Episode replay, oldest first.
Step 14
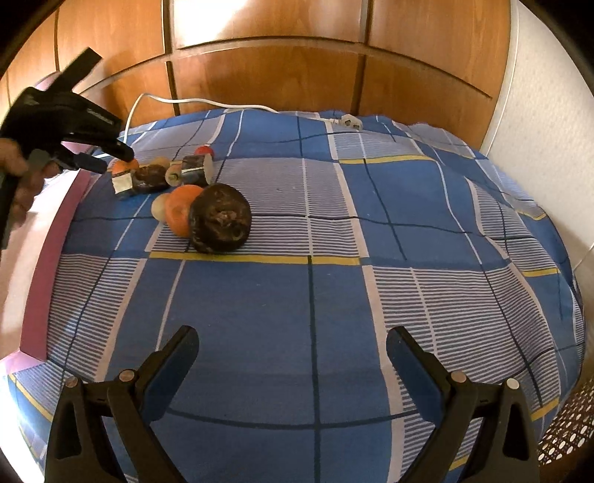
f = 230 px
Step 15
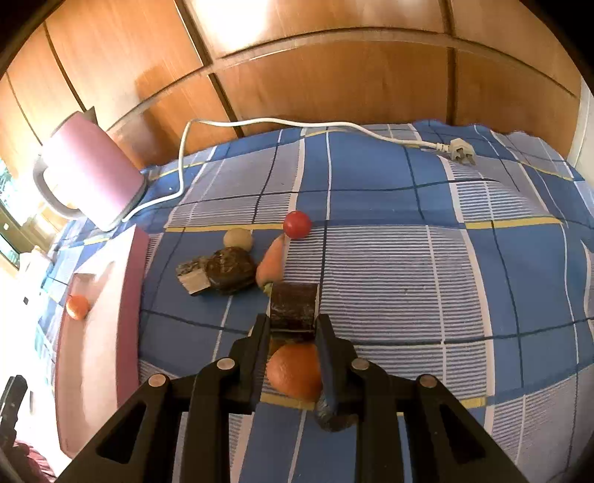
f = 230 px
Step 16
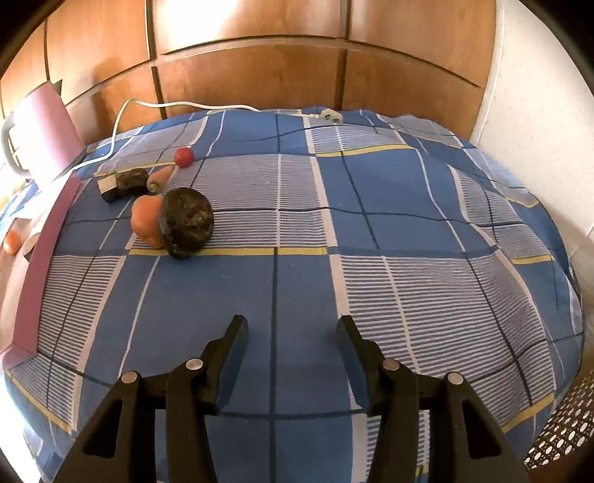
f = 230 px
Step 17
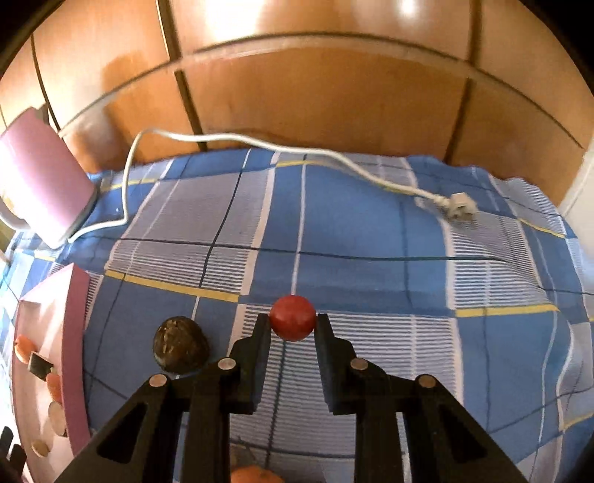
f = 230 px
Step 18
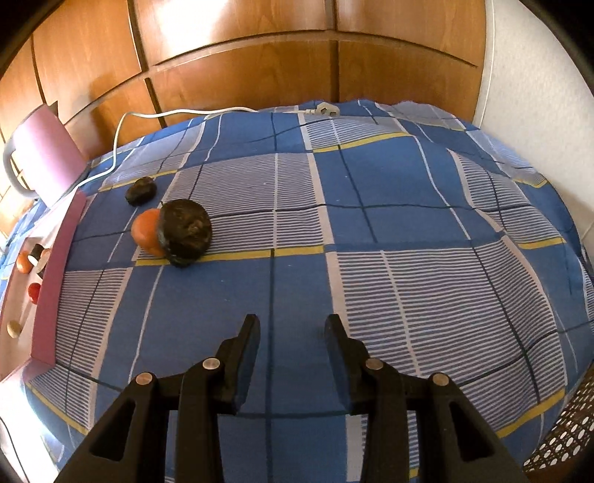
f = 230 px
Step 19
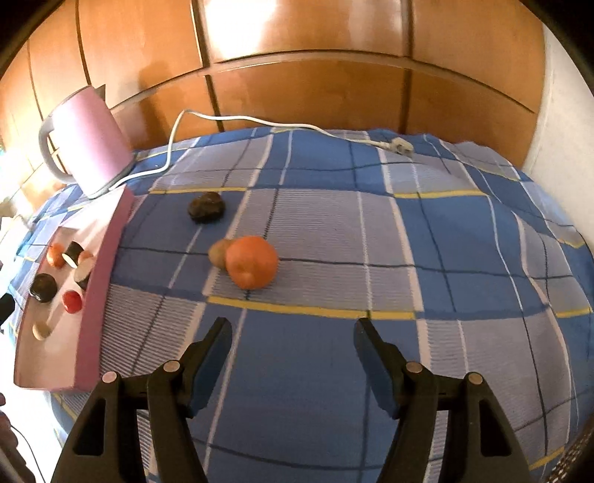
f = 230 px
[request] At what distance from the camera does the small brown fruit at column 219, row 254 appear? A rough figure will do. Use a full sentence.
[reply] The small brown fruit at column 219, row 254 is at a depth of 0.18 metres.
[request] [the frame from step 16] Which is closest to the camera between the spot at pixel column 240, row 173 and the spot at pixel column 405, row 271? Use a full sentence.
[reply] The spot at pixel column 240, row 173 and the spot at pixel column 405, row 271 differ in depth, and the closer of them is the spot at pixel column 405, row 271.
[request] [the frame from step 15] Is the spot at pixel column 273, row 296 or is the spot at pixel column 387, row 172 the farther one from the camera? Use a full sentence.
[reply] Of the spot at pixel column 273, row 296 and the spot at pixel column 387, row 172, the one with the larger depth is the spot at pixel column 387, row 172.
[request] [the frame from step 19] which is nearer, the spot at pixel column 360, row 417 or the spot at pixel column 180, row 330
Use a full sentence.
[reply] Looking at the spot at pixel column 360, row 417 and the spot at pixel column 180, row 330, the camera sits closer to the spot at pixel column 360, row 417.
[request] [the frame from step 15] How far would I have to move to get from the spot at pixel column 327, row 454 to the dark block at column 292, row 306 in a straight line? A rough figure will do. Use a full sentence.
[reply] The spot at pixel column 327, row 454 and the dark block at column 292, row 306 are 0.10 metres apart.
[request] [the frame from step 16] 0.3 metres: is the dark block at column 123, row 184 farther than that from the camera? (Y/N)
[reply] N
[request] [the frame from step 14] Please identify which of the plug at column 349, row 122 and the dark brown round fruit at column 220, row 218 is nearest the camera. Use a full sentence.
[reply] When the plug at column 349, row 122 and the dark brown round fruit at column 220, row 218 are compared by distance to the camera, the closer is the dark brown round fruit.
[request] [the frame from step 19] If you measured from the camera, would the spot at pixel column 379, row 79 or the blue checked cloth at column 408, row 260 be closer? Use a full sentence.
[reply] Of the spot at pixel column 379, row 79 and the blue checked cloth at column 408, row 260, the shallower in depth is the blue checked cloth at column 408, row 260.
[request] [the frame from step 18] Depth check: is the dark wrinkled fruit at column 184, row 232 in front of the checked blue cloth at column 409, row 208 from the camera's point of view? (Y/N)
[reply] Y
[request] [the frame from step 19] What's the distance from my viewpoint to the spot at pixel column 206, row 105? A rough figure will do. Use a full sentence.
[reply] The depth of the spot at pixel column 206, row 105 is 0.39 metres.
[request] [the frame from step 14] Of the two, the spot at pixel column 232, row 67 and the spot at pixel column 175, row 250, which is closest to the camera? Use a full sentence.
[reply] Between the spot at pixel column 232, row 67 and the spot at pixel column 175, row 250, the one that comes first in depth is the spot at pixel column 175, row 250.
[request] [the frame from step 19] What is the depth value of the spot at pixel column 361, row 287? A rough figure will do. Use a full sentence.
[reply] Along the camera's viewing axis, the spot at pixel column 361, row 287 is 0.17 metres out.
